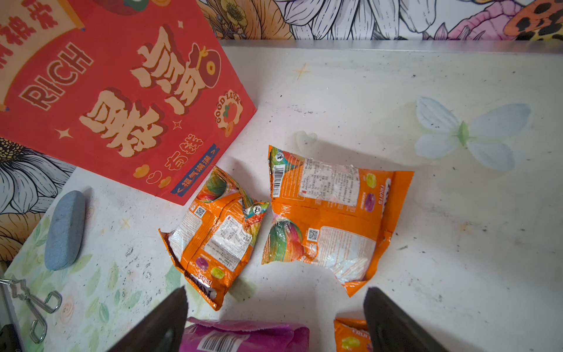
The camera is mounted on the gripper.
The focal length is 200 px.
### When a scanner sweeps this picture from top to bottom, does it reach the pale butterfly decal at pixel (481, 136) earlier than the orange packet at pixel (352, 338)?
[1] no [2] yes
2

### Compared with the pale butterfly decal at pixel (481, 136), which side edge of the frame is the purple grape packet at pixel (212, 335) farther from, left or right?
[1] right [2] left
1

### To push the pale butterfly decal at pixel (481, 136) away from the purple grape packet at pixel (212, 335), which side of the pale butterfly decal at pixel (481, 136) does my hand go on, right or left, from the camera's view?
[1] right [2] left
2

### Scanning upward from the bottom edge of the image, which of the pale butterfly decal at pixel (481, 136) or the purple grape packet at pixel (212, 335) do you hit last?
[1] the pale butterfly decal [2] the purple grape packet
1

